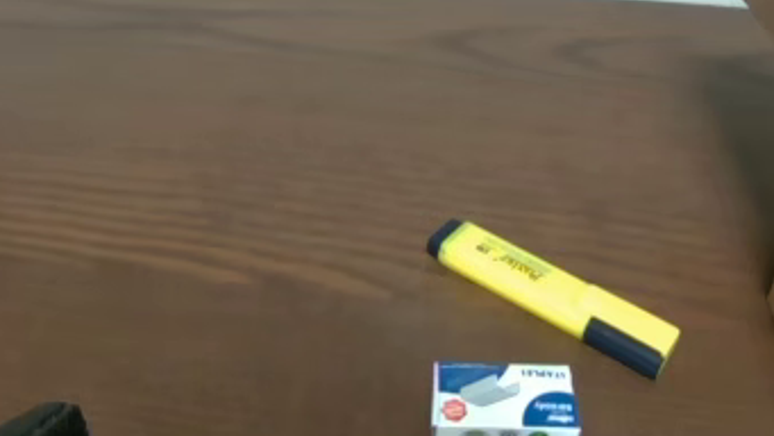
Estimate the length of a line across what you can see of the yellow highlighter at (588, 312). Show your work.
Physical span ≈ 11.4 cm
Endpoints: (439, 231), (669, 356)
Apparent span = √((669 - 439)² + (356 - 231)²) = 262 px
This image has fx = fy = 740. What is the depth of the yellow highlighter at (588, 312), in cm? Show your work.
Depth = focal length · physical span / apparent span = 740 · 11.4 / 262 = 32.2 cm
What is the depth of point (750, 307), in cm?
33.2
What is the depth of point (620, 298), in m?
0.311
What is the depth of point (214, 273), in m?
0.339
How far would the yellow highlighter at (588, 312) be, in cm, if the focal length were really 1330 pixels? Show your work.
Depth = focal length · physical span / apparent span = 1330 · 11.4 / 262 = 57.9 cm
